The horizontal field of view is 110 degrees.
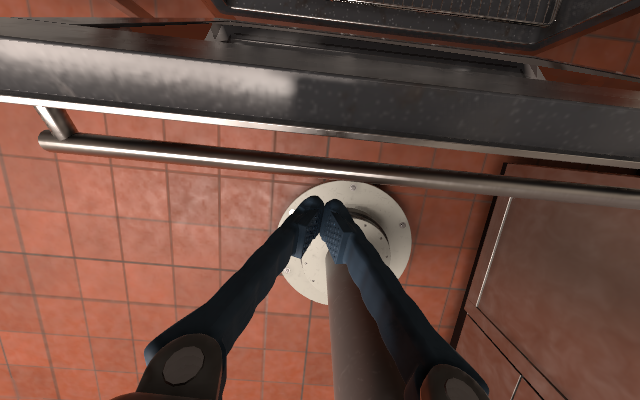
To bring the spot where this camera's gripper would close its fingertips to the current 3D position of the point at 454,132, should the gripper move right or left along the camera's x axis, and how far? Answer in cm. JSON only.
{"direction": "right", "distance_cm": 9.7}

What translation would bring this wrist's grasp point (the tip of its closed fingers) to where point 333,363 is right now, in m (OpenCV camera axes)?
(0.023, 0.284, 0.229)

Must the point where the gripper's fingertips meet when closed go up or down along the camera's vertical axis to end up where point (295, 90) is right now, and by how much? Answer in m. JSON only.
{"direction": "up", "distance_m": 0.085}

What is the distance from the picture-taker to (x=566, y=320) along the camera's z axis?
549mm

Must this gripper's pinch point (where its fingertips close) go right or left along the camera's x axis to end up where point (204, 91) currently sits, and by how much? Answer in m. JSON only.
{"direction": "left", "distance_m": 0.080}

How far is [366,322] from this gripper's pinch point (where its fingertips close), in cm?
34.0

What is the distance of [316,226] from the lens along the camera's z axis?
16.3cm

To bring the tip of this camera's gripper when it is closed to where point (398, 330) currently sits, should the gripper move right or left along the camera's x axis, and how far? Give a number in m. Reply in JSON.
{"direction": "right", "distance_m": 0.030}

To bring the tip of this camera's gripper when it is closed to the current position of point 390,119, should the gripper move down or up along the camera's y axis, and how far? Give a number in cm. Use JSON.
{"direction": "up", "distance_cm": 6.9}

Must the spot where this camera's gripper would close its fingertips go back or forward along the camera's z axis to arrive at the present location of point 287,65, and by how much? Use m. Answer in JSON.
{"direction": "back", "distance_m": 0.026}

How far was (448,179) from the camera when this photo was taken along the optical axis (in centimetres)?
22.0

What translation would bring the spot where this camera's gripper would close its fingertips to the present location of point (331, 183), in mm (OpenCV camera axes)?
(41, -72, 645)

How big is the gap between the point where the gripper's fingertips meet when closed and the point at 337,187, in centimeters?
65.4

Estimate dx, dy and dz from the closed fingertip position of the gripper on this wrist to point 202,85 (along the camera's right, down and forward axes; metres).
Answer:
(-0.080, -0.088, -0.026)

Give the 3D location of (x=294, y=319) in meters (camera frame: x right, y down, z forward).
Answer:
(-0.116, 0.542, 1.018)

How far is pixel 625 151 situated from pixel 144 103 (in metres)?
0.356

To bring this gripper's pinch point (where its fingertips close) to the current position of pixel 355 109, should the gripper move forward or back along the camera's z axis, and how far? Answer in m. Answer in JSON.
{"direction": "back", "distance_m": 0.020}

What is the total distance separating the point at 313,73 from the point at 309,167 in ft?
0.286

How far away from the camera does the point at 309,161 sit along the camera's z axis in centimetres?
21.6
